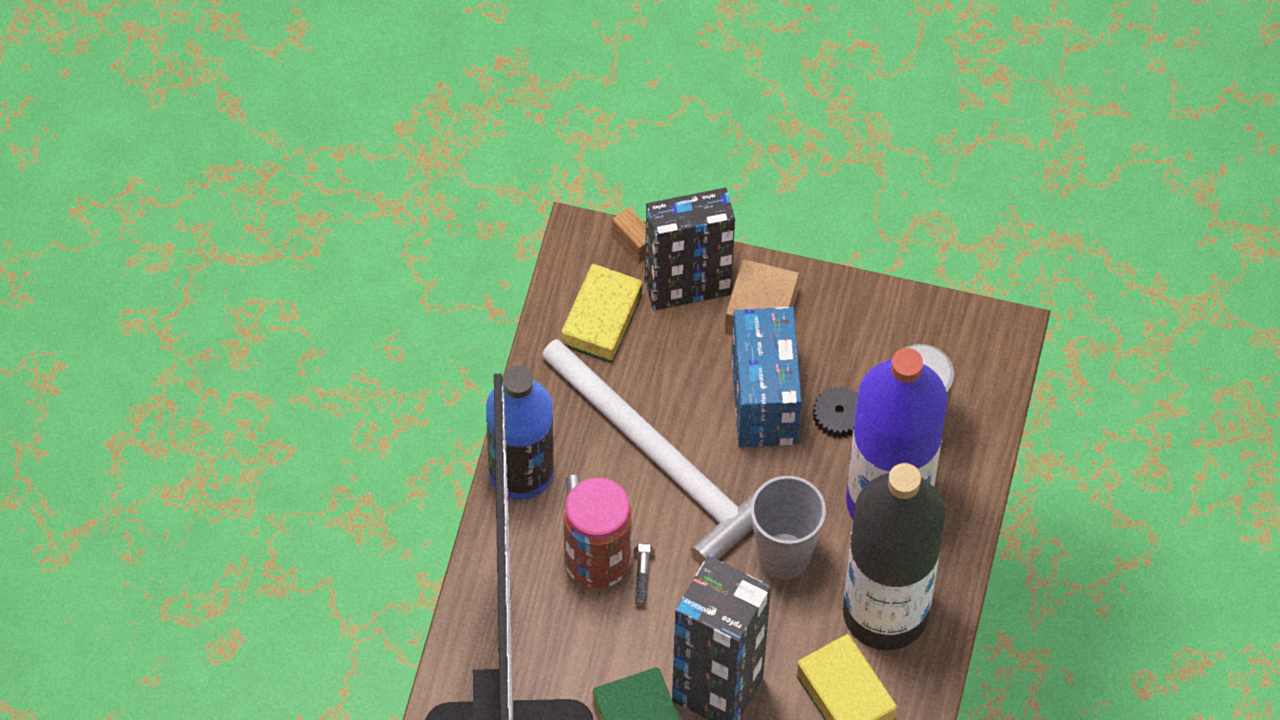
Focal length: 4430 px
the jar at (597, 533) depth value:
14 feet
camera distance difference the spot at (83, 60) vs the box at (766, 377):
3 feet
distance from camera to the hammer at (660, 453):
15 feet
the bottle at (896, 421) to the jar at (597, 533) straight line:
1 foot
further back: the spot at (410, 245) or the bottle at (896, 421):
the spot at (410, 245)
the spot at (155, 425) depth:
17 feet
